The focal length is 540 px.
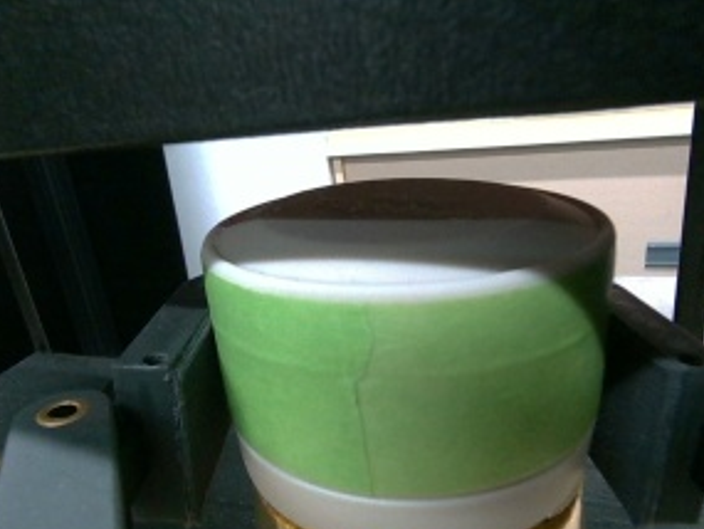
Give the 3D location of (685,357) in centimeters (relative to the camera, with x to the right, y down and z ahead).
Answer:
(4.4, 1.2, 7.1)

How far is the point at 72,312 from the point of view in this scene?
1.495 metres

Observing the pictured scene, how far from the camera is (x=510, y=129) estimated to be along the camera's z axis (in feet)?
3.729

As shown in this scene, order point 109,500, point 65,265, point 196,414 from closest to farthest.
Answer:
point 109,500 → point 196,414 → point 65,265

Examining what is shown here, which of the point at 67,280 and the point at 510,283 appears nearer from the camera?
the point at 510,283

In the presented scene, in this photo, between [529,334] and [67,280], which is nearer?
[529,334]

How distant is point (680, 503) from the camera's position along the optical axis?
7.2 centimetres

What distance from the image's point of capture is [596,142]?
1081 millimetres

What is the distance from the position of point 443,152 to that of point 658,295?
0.557 metres

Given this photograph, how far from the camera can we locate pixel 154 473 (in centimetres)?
7.2

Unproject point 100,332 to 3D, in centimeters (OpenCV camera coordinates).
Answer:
(-72.6, 19.6, 153.6)

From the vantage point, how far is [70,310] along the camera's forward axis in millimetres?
1492

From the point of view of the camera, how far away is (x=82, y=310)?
149.5 centimetres

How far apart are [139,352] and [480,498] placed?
0.048 meters

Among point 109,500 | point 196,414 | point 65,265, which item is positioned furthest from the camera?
point 65,265

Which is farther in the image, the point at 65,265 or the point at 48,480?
the point at 65,265

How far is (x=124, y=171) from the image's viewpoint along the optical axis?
155.2 centimetres

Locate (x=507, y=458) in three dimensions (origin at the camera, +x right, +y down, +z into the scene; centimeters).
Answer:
(1.8, 2.3, 6.4)

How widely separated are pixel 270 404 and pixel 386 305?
0.83 inches

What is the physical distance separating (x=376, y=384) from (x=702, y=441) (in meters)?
0.045

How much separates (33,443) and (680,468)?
8.0 centimetres

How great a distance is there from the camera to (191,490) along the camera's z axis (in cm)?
7.3

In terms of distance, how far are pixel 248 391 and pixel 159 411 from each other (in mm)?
13
